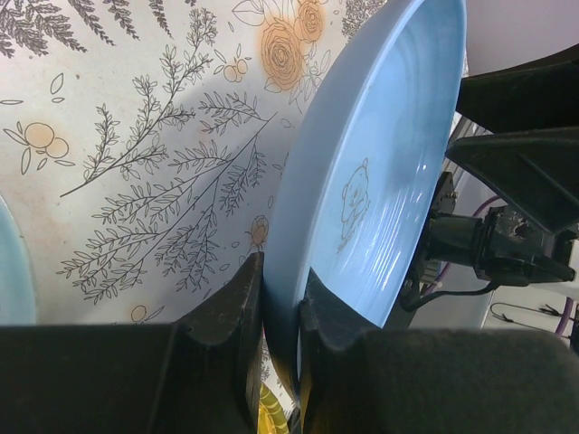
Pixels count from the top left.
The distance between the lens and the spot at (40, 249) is 14.3cm.
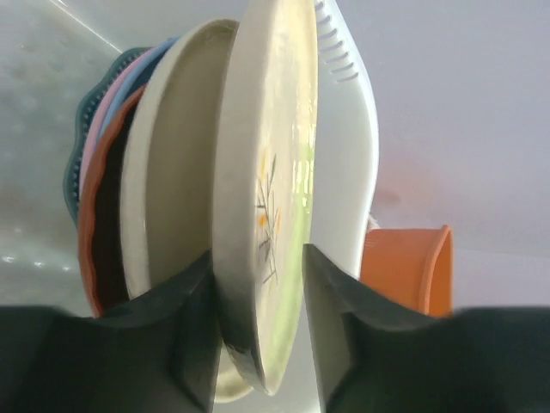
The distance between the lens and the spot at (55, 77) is 22.2cm.
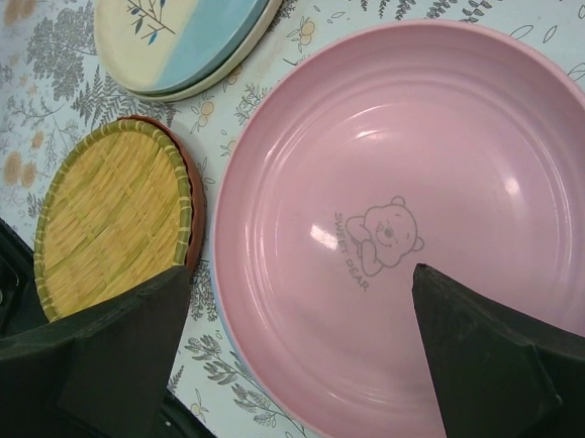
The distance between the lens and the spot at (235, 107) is 28.7cm.
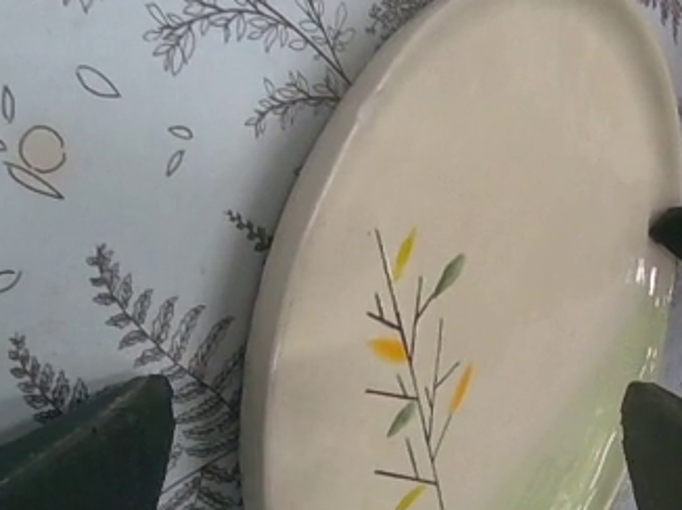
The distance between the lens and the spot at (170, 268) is 15.2cm.
